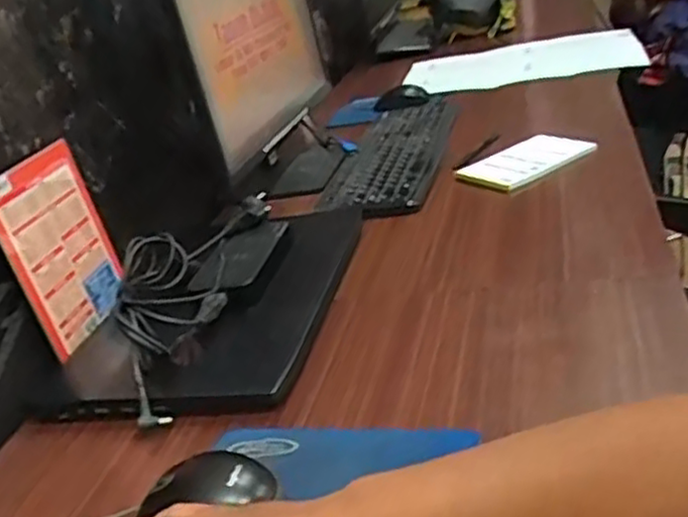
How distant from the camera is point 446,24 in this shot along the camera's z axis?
7.068ft

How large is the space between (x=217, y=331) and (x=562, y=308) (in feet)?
1.09

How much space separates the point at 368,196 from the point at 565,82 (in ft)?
1.98

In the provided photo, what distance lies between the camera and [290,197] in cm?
105.8

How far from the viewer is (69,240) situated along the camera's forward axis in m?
0.79

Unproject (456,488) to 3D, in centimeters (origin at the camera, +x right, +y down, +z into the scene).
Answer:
(6.2, 12.7, 40.2)

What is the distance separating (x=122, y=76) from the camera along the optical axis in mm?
933

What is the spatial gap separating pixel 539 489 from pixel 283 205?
0.69 m

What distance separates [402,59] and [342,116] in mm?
481

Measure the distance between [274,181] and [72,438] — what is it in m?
0.57

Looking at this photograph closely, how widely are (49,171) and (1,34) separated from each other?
0.14 meters

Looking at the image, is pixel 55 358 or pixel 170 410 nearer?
pixel 170 410

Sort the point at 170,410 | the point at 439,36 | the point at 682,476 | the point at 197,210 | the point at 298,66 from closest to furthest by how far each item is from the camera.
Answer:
the point at 682,476
the point at 170,410
the point at 197,210
the point at 298,66
the point at 439,36

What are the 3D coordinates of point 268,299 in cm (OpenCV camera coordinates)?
(-8.6, 4.7, 83.2)

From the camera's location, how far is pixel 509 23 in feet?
6.80

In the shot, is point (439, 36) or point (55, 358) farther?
point (439, 36)

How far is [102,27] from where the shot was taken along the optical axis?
2.961 feet

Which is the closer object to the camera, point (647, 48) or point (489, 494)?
point (489, 494)

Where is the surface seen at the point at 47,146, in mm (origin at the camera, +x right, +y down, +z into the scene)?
(-313, -118, 768)

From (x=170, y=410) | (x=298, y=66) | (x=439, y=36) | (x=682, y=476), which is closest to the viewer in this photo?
(x=682, y=476)

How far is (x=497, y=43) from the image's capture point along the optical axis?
6.635 ft

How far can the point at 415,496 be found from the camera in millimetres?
405

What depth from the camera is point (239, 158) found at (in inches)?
42.43
